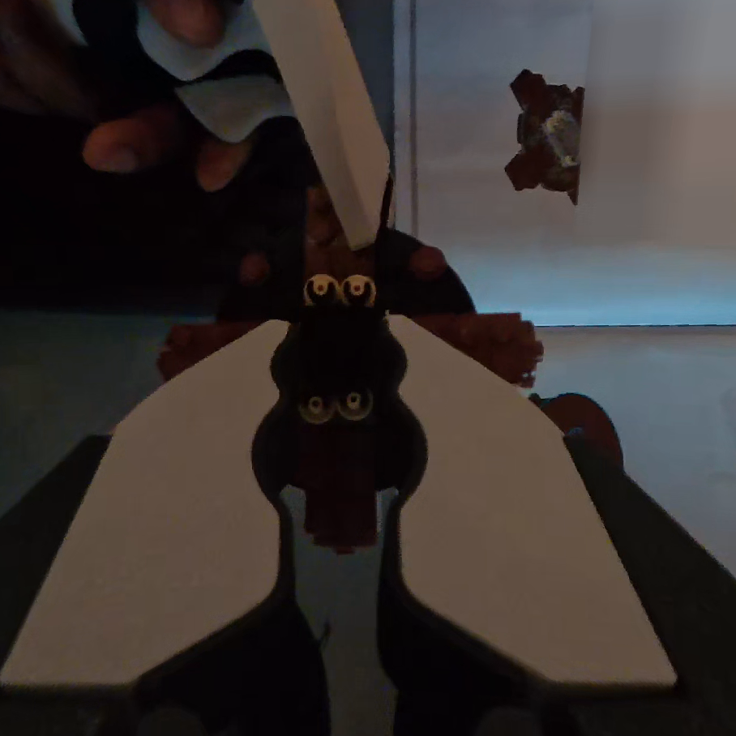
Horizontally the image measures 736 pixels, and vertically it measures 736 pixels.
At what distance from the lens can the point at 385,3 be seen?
0.831 feet

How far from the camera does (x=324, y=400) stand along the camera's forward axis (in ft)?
0.454

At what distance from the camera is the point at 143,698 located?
0.061 metres

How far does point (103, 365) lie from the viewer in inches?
9.32

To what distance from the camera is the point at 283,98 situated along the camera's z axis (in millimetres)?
179

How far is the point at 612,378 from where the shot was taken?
0.242 metres

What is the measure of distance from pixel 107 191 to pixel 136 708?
20.5cm

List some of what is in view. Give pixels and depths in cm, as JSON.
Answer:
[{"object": "open instruction booklet", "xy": [485, 3], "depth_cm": 25.4}]

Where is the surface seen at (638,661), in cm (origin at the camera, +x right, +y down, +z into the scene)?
(2.7, 2.9, 6.6)

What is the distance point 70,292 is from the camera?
0.231 m

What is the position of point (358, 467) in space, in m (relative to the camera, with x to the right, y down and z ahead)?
(-0.002, 0.021, 0.140)

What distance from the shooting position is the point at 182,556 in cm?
7.5
